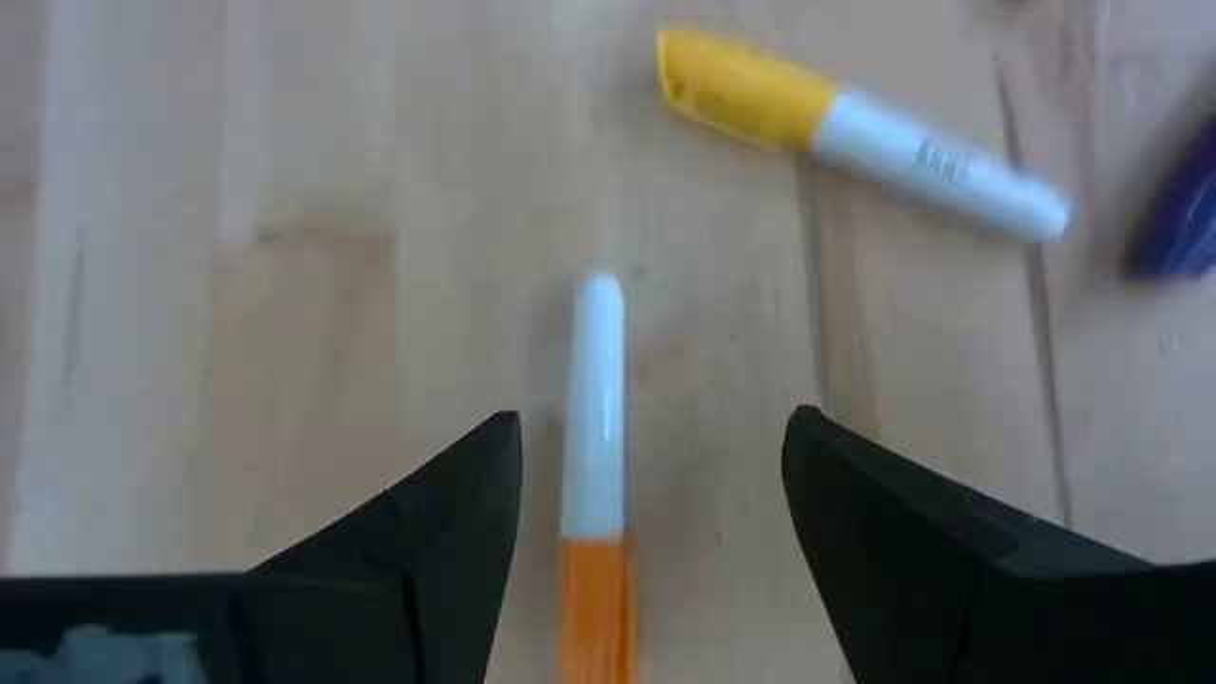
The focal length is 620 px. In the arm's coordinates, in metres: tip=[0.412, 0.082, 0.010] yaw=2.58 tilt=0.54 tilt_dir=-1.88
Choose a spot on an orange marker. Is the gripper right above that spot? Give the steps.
Orange marker: pixel (595, 474)
Where the gripper would land: (668, 445)
Gap right in the picture ≈ -0.013 m
Gap up in the picture ≈ -0.006 m
Picture right, in the arm's axes = (cos(yaw), sin(yaw)) = (cos(2.58), sin(2.58)) = (-0.846, 0.533)
Picture up, in the arm's axes = (-sin(yaw), cos(yaw)) = (-0.533, -0.846)
Move = gap right × picture right + gap up × picture up = -0.013 × (-0.846, 0.533) + (-0.006) × (-0.533, -0.846) = (0.014, -0.002) m
New position = tip + move = (0.412, 0.082) + (0.014, -0.002) = (0.426, 0.080) m
Length of the move = √(0.014² + (-0.002)²) = 0.014 m
Lined up (within 0.02 m)? 0.014 < 0.02, so yes
